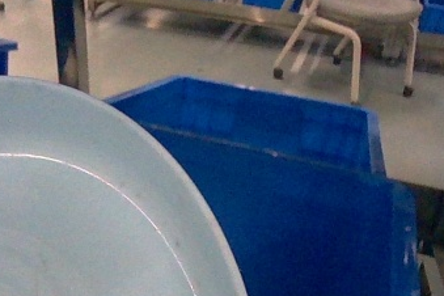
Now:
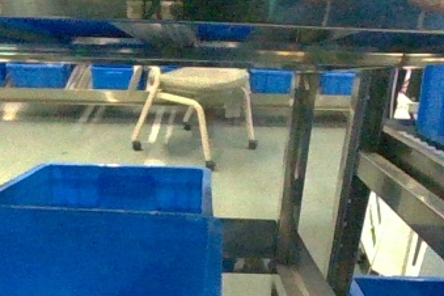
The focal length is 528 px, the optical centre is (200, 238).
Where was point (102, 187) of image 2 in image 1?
[240, 114]
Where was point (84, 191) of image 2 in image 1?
[219, 116]
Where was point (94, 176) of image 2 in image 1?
[232, 99]
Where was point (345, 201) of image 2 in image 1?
out of view
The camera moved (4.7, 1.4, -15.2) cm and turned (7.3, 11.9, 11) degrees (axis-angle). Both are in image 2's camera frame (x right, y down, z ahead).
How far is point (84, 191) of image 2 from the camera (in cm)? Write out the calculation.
Same point in image 1: (219, 116)
Lens distortion: small
With the camera's turn undone = (219, 116) rotated by (-7.3, -11.9, -11) degrees = (92, 193)
Shift in x = 92 - 84 = 8 px, too small to triangulate
Depth by eye ~ 103.1 cm
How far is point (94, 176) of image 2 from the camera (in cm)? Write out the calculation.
Same point in image 1: (232, 99)
Lens distortion: small
With the camera's turn undone = (232, 99) rotated by (-7.3, -11.9, -11) degrees = (102, 174)
Shift in x = 102 - 94 = 8 px, too small to triangulate
Depth by eye ~ 103.3 cm
